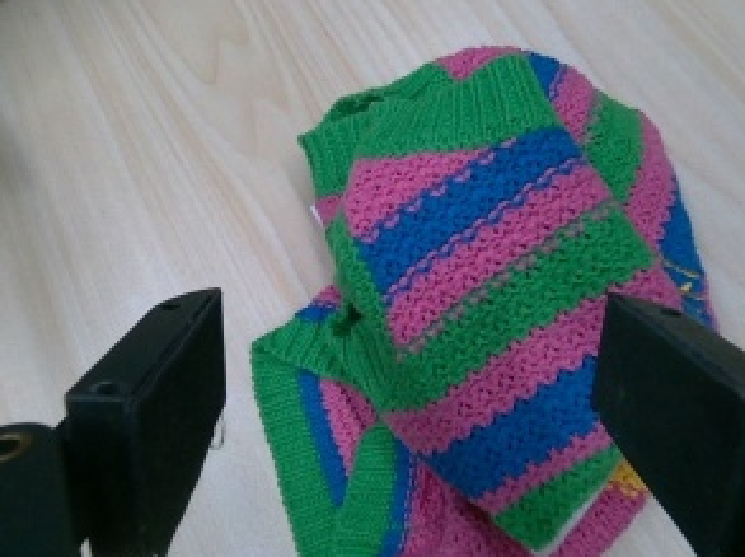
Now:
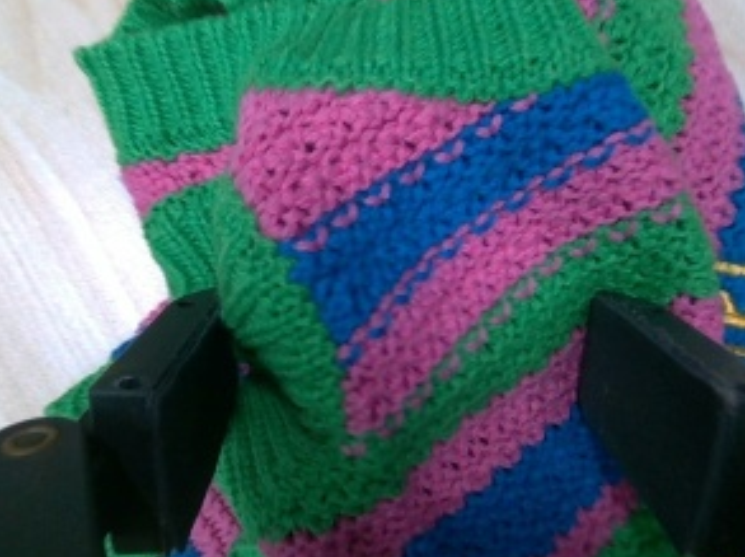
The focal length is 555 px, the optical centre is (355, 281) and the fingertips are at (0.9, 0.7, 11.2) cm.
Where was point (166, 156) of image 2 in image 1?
[340, 192]
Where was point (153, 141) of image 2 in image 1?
[334, 183]
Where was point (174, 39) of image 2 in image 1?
[343, 126]
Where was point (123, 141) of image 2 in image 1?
[319, 184]
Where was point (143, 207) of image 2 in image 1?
[325, 225]
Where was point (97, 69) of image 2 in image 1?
[308, 146]
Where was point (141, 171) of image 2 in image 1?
[327, 201]
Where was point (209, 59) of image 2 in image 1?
[359, 136]
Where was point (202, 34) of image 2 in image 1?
[356, 122]
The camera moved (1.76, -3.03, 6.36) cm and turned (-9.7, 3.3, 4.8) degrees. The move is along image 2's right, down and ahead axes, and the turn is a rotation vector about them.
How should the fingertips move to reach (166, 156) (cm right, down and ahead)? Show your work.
Match in image 1: (340, 192)
Lens distortion: small
With the camera's turn undone = (340, 192) rotated by (9.7, -3.3, -4.8) degrees = (295, 95)
Parallax in x = 295 − 166 = 129 px
Pixels from centre = 295 − 355 = -60 px
Depth = (focal length × move right − pixels from centre × move ahead) / parallax = (555 × 1.76 − (-60) × 6.36) / 129 = (976.8 − (-381.6)) / 129 = 1358.4 / 129 = 10.5 cm
Right of the camera = (x − centre x) × depth / focal length = (166 − 355) × 10.5 / 555 = -3.6 cm
Down from the camera = (y − centre y) × depth / focal length = (156 − 281) × 10.5 / 555 = -2.4 cm
Offset = (right, down, depth) − fingertips = (-3.6, -2.4, 10.5) − (0.9, 0.7, 11.2) = (-4.5, -3.1, -0.7) cm
Between the fingers? no
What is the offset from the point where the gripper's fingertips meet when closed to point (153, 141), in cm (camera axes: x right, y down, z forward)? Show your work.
Match in image 1: (334, 183)
Lens distortion: small
With the camera's turn undone = (334, 183) rotated by (9.7, -3.3, -4.8) degrees = (288, 85)
Parallax in x = 288 − 153 = 135 px
Pixels from centre = 288 − 355 = -67 px
Depth = (focal length × move right − pixels from centre × move ahead) / parallax = (555 × 1.76 − (-67) × 6.36) / 135 = (976.8 − (-426.12)) / 135 = 1402.92 / 135 = 10.4 cm
Right of the camera = (x − centre x) × depth / focal length = (153 − 355) × 10.4 / 555 = -3.8 cm
Down from the camera = (y − centre y) × depth / focal length = (141 − 281) × 10.4 / 555 = -2.6 cm
Offset = (right, down, depth) − fingertips = (-3.8, -2.6, 10.4) − (0.9, 0.7, 11.2) = (-4.7, -3.3, -0.8) cm
Between the fingers? no
